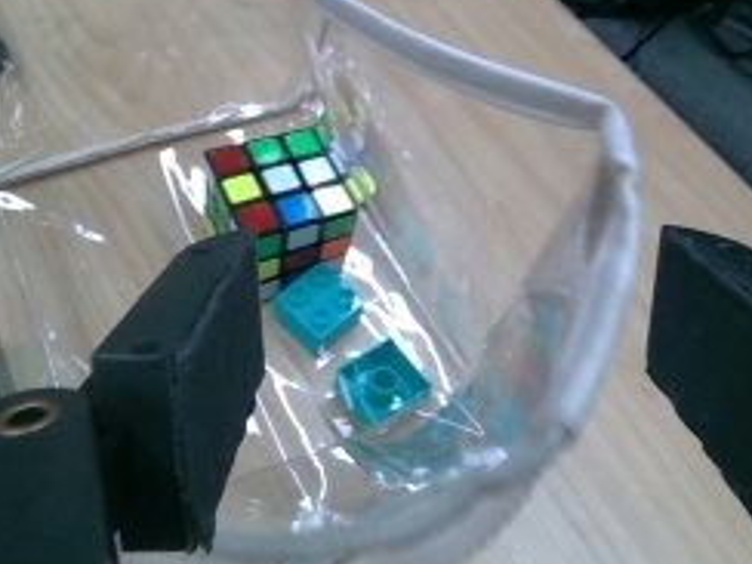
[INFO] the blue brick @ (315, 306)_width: 3.5 centimeters.
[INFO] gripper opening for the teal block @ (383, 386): 3.5 centimeters.
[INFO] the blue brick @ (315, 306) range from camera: 31.5 centimeters.
